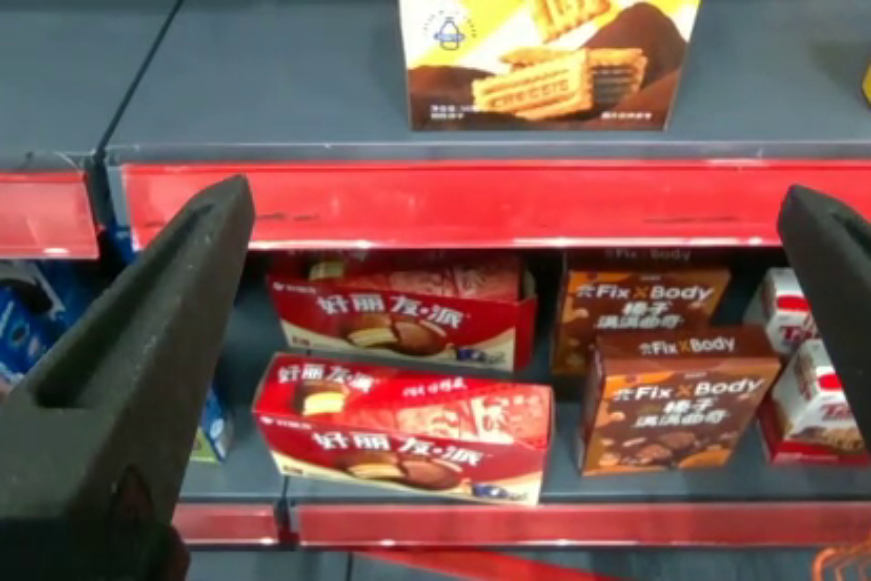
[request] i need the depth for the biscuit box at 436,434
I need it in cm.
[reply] The camera sees the biscuit box at 436,434 at a depth of 50.5cm.
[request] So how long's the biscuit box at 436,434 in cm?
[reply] The span of the biscuit box at 436,434 along its longest direction is 22.4cm.
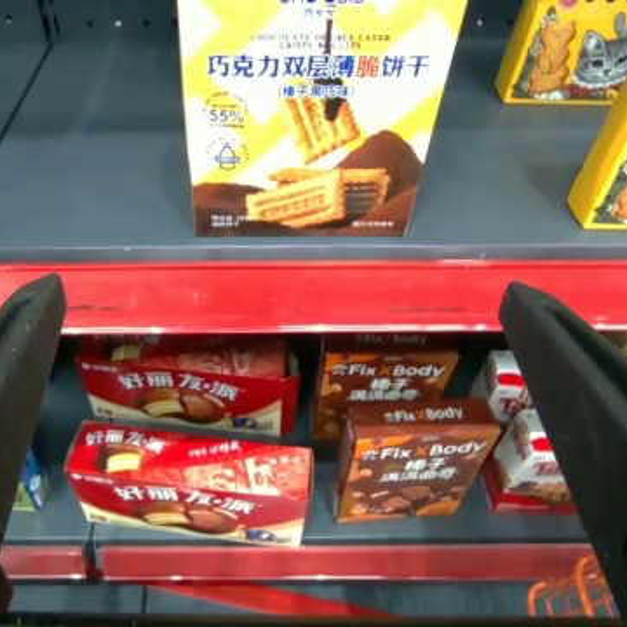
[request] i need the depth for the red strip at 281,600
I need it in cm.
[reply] The camera sees the red strip at 281,600 at a depth of 60.1cm.
